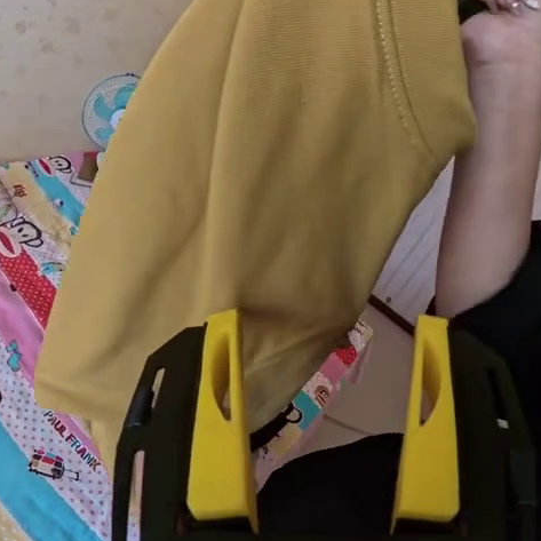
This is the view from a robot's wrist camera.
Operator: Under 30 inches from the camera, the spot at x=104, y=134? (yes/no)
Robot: no
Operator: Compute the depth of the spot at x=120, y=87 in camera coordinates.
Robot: Somewhere near 45.6 inches.
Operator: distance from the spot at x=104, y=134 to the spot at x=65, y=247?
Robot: Best guess: 24.4 inches.
